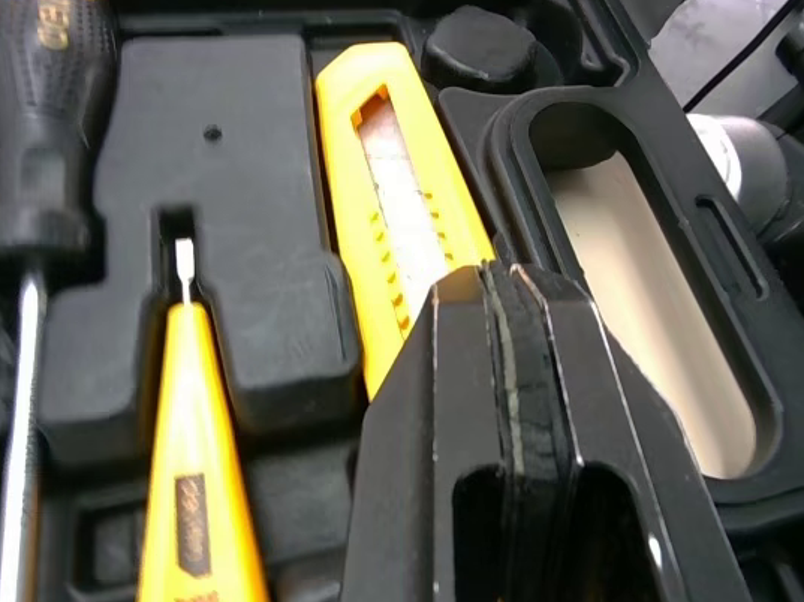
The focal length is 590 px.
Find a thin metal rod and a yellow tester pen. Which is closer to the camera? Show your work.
Thin metal rod: at (17, 536), depth: about 8.4 cm
Yellow tester pen: at (410, 226), depth: about 11.5 cm
Comparison: 8.4 < 11.5
Closer to the camera: thin metal rod
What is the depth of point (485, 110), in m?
0.144
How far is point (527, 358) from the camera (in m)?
0.066
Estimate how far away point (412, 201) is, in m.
0.119
